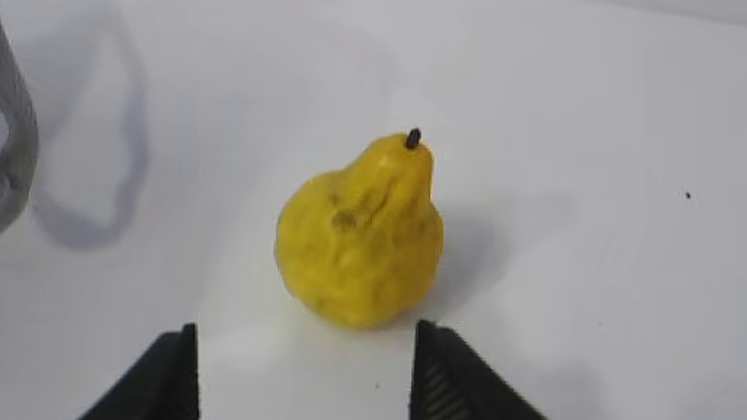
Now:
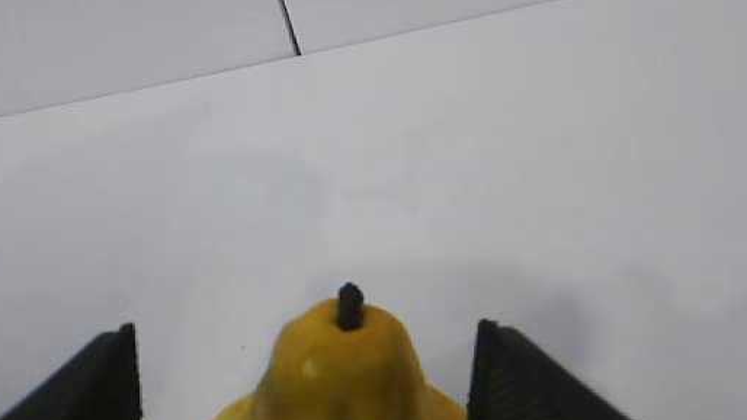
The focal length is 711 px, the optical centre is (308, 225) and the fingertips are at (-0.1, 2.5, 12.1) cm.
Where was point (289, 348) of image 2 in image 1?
[377, 148]
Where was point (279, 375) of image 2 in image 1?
[368, 158]
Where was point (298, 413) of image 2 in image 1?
[371, 177]
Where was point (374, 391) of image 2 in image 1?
[408, 179]
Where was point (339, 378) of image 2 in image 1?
[396, 168]
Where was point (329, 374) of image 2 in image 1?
[392, 165]
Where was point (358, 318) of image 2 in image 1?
[415, 146]
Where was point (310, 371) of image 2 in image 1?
[384, 160]
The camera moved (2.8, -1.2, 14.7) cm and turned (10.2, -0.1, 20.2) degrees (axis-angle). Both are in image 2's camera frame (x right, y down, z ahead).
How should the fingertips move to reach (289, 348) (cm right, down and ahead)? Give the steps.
In image 1: (377, 148)
Lens distortion: small
Corrected for the turn = (377, 148) rotated by (-10.2, 0.1, -20.2) degrees = (369, 253)
Parallax in y = 253 - 348 = -95 px
Pixels from centre = 253 - 225 = 28 px
Depth = (focal length * move down - pixels from centre * move ahead) / parallax = (711 * (-1.2) - 28 * 14.7) / (-95) = (-853.2 - 411.6) / (-95) = -1264.8 / (-95) = 13.3 cm
Right of the camera = (x - centre x) * depth / focal length = (289 - 308) * 13.3 / 711 = -0.4 cm
Down from the camera = (y - centre y) * depth / focal length = (348 - 225) * 13.3 / 711 = 2.3 cm
Offset = (right, down, depth) - fingertips = (-0.4, 2.3, 13.3) - (-0.1, 2.5, 12.1) = (-0.3, -0.2, 1.2) cm
Between the fingers? maybe
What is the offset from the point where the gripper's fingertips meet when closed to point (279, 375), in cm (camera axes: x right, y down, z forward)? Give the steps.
In image 1: (368, 158)
Lens distortion: small
Corrected for the turn = (368, 158) rotated by (-10.2, 0.1, -20.2) degrees = (364, 266)
Parallax in y = 266 - 375 = -109 px
Pixels from centre = 266 - 225 = 41 px
Depth = (focal length * move down - pixels from centre * move ahead) / parallax = (711 * (-1.2) - 41 * 14.7) / (-109) = (-853.2 - 602.7) / (-109) = -1455.9 / (-109) = 13.4 cm
Right of the camera = (x - centre x) * depth / focal length = (279 - 308) * 13.4 / 711 = -0.5 cm
Down from the camera = (y - centre y) * depth / focal length = (375 - 225) * 13.4 / 711 = 2.8 cm
Offset = (right, down, depth) - fingertips = (-0.5, 2.8, 13.4) - (-0.1, 2.5, 12.1) = (-0.4, 0.3, 1.3) cm
Between the fingers? maybe
